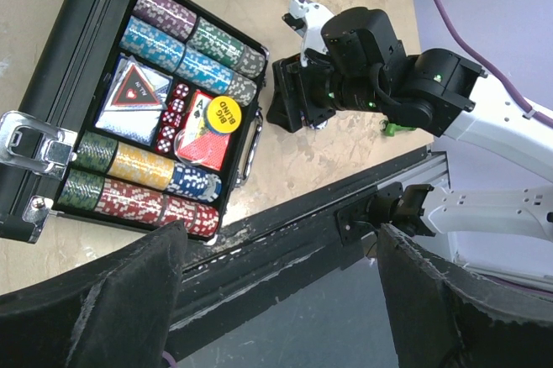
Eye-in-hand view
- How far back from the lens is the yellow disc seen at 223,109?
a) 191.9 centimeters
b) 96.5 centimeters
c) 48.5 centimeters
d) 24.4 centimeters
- c) 48.5 centimeters
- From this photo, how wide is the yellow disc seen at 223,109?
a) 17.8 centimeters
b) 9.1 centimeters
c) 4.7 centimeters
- c) 4.7 centimeters
